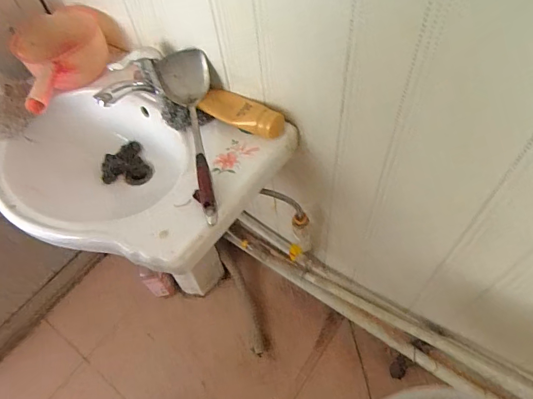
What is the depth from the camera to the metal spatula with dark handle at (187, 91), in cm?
65.1
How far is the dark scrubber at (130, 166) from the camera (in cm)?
84.5
